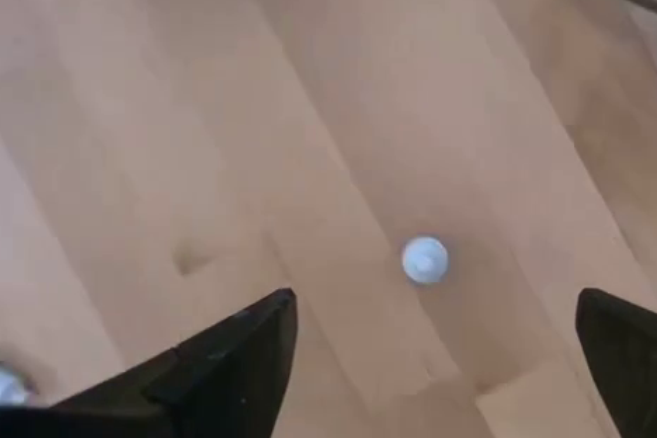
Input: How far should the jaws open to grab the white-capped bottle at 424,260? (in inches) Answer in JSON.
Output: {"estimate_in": 0.7}
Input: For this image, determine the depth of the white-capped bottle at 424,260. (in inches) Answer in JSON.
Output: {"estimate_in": 6.9}
